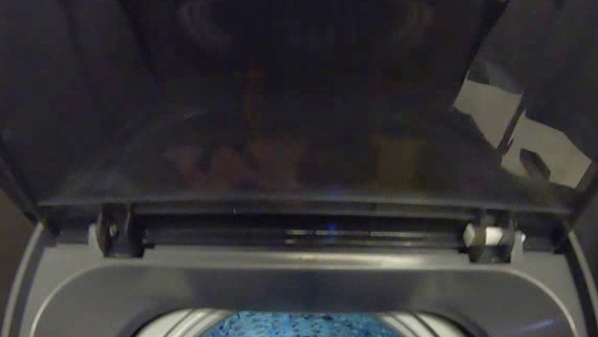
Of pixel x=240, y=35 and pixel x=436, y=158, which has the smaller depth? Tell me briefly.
That's pixel x=240, y=35.

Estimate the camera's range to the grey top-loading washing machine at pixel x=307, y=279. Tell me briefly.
About 19 cm.

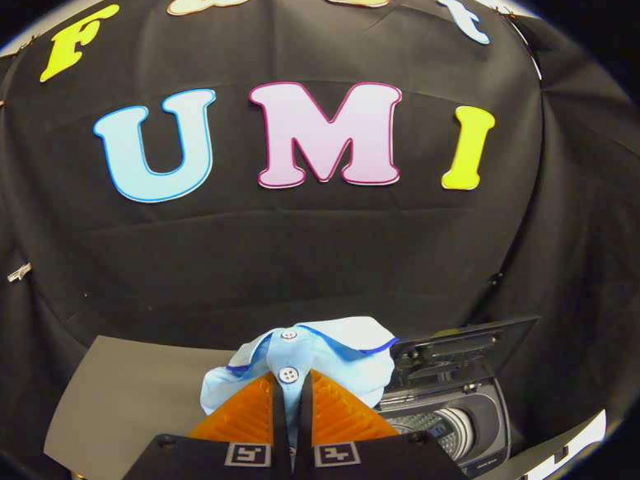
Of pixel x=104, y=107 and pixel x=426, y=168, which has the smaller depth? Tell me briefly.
That's pixel x=104, y=107.

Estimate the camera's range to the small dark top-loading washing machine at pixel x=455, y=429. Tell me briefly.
About 43 cm.

